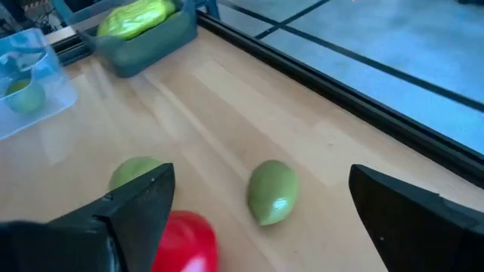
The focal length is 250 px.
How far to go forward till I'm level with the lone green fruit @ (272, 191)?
~9 centimeters

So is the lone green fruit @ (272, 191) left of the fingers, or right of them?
Right

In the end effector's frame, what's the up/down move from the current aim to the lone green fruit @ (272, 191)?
Down: 7 centimeters

